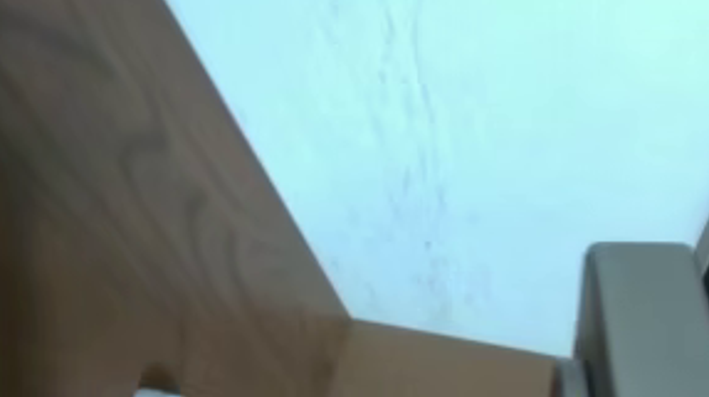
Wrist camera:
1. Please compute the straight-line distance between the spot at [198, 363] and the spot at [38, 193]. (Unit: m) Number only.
0.243
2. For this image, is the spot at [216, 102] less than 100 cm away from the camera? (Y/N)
Y
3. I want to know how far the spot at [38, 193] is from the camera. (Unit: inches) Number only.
16.9
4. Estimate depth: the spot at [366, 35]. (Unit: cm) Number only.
48.8
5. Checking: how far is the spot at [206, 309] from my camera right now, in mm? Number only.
631
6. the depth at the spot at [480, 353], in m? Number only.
0.935
